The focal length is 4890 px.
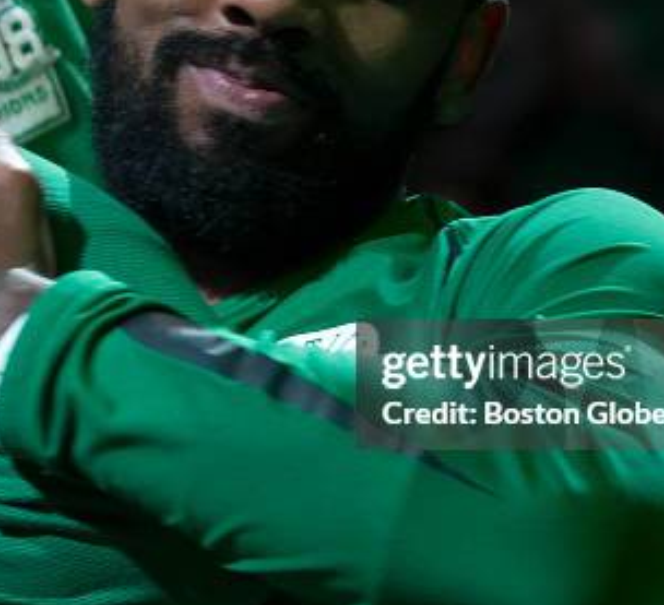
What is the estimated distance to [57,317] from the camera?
111 inches

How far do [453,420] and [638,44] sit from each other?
19.7 feet

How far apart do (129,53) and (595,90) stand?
4.72 metres

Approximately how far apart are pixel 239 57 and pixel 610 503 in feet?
2.52

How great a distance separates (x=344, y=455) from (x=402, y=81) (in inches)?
33.1

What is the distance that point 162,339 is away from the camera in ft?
9.29

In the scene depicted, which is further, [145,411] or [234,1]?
[234,1]

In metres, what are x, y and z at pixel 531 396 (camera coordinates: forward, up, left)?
(2.92, -0.06, -0.12)

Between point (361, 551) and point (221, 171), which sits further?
point (221, 171)

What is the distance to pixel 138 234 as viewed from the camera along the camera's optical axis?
313cm

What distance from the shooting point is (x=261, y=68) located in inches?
135

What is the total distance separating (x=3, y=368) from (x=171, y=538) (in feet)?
0.53

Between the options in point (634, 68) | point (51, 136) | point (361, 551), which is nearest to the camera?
point (361, 551)

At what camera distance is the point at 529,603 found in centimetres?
272

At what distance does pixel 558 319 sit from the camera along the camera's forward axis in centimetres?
302

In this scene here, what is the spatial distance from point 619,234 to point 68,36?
181 centimetres

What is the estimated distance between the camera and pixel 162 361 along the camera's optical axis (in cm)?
280

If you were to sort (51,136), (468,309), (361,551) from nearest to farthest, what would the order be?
(361,551) < (468,309) < (51,136)

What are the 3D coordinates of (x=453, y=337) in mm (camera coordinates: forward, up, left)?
(3191, -23, -79)

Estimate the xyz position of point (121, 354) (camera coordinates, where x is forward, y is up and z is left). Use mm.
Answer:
(2801, -30, 121)

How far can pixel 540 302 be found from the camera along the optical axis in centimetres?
311

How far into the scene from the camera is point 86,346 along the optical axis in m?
2.81

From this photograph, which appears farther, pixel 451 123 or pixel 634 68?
pixel 634 68
